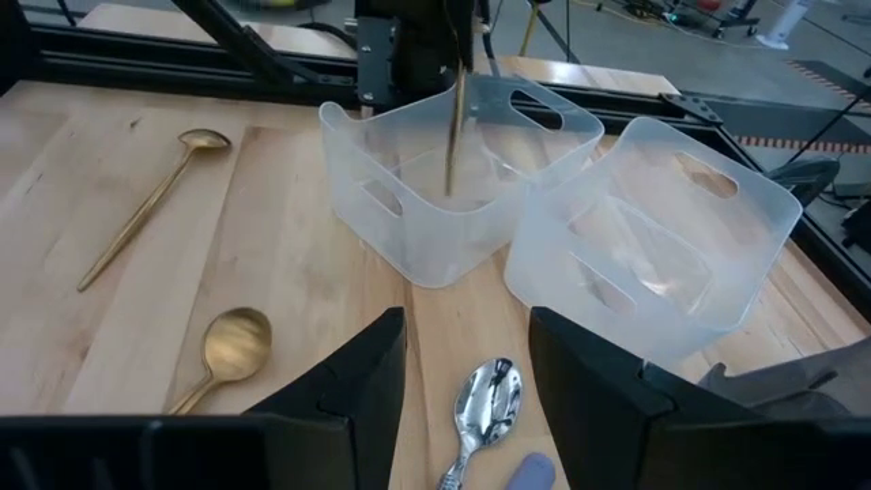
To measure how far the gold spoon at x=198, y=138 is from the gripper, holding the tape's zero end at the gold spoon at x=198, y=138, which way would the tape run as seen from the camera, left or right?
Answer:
right
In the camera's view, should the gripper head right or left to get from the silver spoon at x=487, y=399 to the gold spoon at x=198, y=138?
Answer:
left
